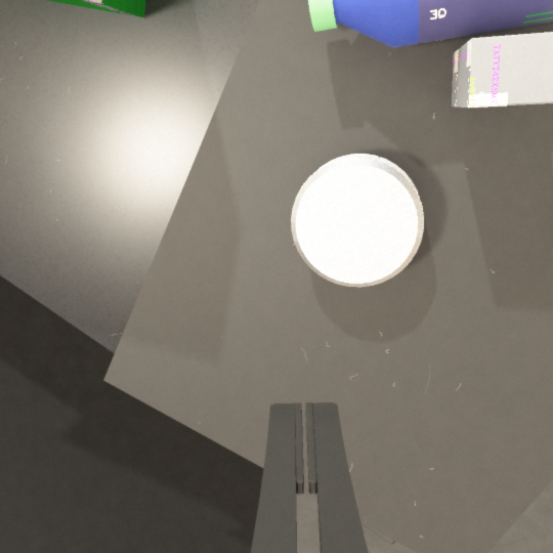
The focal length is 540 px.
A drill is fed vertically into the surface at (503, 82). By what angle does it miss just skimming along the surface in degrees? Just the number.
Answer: 90
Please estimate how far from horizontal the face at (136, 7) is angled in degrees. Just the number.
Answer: 90
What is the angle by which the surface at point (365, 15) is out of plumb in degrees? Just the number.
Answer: 41
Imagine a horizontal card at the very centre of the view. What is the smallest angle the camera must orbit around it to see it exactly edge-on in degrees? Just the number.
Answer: 69
